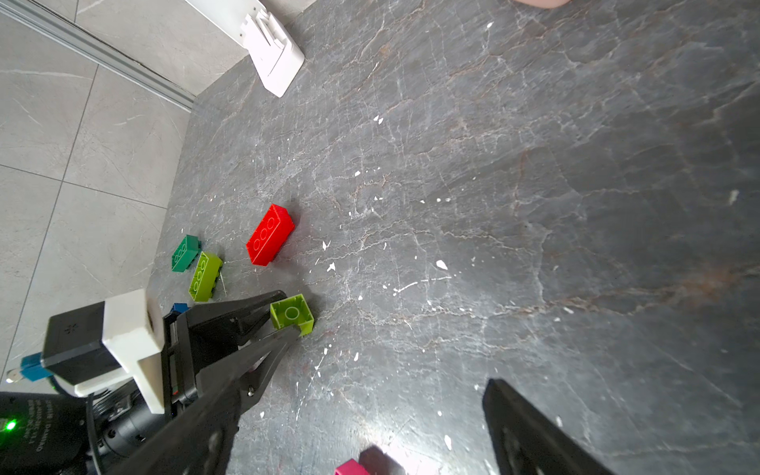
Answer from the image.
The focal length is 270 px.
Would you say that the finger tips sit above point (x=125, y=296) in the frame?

no

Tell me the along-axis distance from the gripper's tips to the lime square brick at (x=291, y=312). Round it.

approx. 0.14 m

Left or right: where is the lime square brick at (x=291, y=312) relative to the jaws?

left

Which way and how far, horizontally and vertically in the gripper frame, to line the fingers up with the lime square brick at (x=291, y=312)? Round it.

0.07 m to the left / 0.09 m down

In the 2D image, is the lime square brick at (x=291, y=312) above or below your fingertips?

above

